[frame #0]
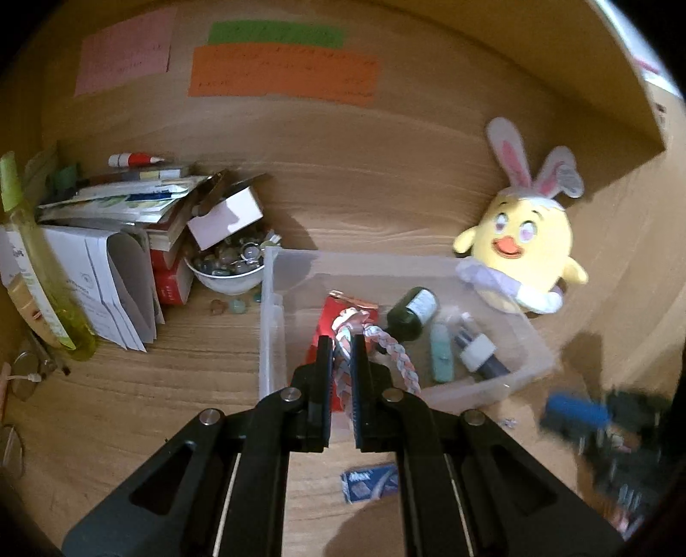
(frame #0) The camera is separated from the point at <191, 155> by 245 mm.
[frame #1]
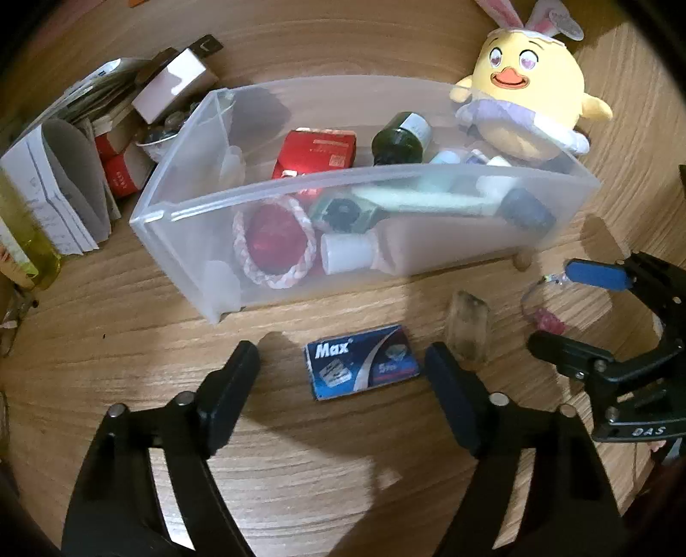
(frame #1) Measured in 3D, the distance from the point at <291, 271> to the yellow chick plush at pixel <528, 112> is 261 mm.
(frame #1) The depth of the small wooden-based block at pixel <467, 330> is 121 mm.
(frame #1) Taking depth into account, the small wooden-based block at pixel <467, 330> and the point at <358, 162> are 160 mm apart.
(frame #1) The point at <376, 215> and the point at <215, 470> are 134 mm apart.
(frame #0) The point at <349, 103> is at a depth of 252 mm.
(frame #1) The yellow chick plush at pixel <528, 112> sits 169 mm from the camera.
